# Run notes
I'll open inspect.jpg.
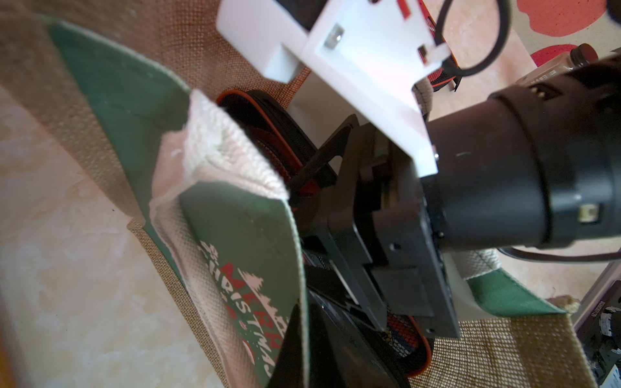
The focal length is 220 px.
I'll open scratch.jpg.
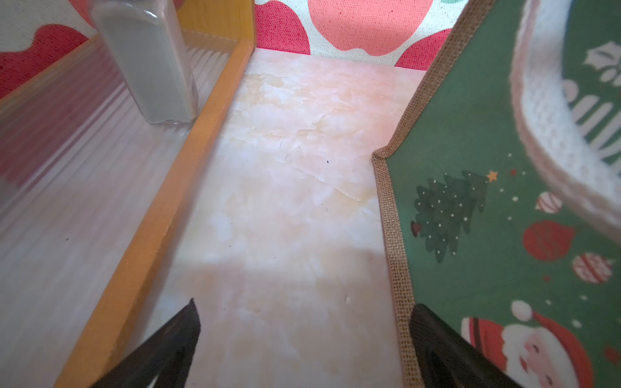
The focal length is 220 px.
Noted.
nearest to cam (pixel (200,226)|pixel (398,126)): Pixel (200,226)
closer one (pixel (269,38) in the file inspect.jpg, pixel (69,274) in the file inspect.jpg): Pixel (269,38) in the file inspect.jpg
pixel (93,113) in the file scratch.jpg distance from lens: 8 in
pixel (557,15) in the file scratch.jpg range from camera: 3 in
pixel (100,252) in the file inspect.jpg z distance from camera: 9 in
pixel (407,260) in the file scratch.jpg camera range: 6 in
